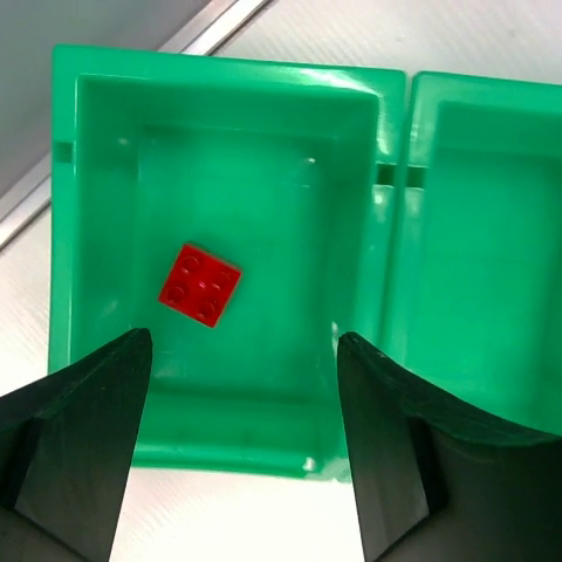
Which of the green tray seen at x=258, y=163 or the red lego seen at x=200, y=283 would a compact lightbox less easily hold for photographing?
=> the green tray
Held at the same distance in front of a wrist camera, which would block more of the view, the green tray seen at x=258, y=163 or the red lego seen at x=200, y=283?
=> the green tray
